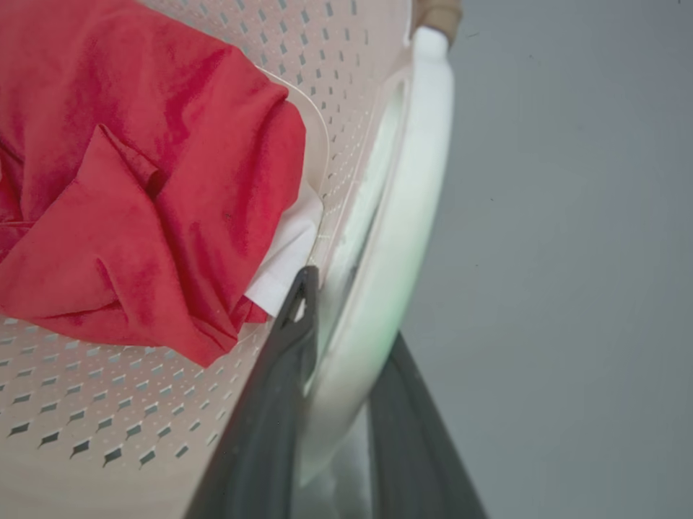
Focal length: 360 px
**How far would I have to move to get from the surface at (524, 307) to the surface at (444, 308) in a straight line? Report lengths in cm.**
Approx. 9.5 cm

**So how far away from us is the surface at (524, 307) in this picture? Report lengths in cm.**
Approx. 43.1 cm

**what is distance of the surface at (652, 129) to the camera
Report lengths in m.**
Approx. 0.451 m

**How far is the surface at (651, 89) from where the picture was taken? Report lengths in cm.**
Approx. 45.2 cm

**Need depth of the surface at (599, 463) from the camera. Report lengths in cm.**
Approx. 42.3 cm

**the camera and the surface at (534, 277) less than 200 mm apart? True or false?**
False

